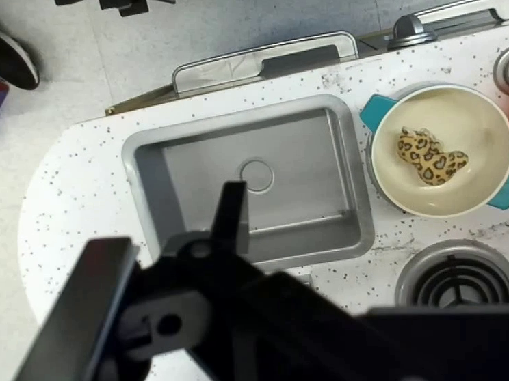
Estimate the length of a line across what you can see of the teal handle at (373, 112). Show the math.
True span ≈ 3.4 cm
Edge pixels: (365, 124), (385, 97)
Span in the image = √((385 - 365)² + (124 - 97)²) = 34 px
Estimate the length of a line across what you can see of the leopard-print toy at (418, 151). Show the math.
True span ≈ 6.6 cm
Edge pixels: (398, 139), (454, 173)
Span in the image = √((454 - 398)² + (173 - 139)²) = 66 px
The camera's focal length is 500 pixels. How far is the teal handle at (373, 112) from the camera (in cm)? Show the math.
Distance from the camera = focal length · true span / span in the image = 500 · 3.4 / 34 = 50.0 cm
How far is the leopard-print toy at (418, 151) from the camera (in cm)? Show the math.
Distance from the camera = focal length · true span / span in the image = 500 · 6.6 / 66 = 50.0 cm
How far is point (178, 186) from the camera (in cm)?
64.7
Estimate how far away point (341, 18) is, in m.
1.085
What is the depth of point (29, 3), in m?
1.107
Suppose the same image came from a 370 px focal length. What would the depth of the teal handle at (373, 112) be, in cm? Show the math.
Distance from the camera = focal length · true span / span in the image = 370 · 3.4 / 34 = 37.0 cm
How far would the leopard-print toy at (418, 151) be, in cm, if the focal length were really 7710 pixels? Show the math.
Distance from the camera = focal length · true span / span in the image = 7710 · 6.6 / 66 = 771.0 cm
